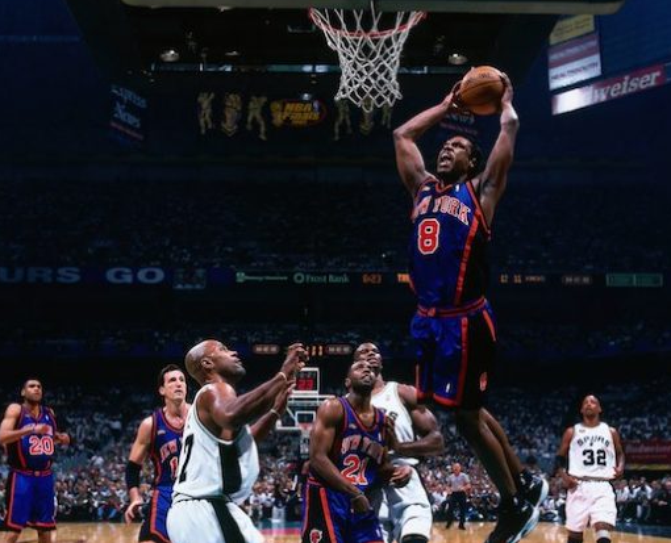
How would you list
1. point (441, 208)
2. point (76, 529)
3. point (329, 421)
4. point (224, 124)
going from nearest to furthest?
point (441, 208) → point (329, 421) → point (76, 529) → point (224, 124)

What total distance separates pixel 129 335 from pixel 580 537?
24.7m

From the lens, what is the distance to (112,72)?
11.5 m

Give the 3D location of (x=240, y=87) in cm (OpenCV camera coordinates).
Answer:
(-113, -217, 1066)

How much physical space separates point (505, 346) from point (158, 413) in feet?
83.3

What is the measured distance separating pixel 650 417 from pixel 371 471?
968 inches

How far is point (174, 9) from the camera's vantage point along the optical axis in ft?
28.1

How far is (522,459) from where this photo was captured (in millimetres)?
26941

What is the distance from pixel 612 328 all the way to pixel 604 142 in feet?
25.3

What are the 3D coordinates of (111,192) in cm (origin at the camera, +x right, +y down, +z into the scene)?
(-871, -306, 3488)

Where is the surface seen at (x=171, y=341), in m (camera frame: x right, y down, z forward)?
(-5.73, 2.44, 31.36)

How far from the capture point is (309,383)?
70.6 feet

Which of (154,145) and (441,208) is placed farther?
(154,145)

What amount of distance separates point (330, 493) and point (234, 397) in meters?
1.73

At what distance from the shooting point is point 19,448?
877 centimetres

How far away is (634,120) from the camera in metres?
34.5

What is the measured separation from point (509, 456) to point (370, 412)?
207 centimetres

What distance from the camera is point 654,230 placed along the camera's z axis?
111 feet

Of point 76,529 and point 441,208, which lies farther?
point 76,529

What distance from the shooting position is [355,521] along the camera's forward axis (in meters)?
6.04

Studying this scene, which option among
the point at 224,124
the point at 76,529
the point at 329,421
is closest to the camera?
the point at 329,421

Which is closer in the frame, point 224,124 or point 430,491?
point 430,491

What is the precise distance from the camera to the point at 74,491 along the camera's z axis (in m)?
23.2
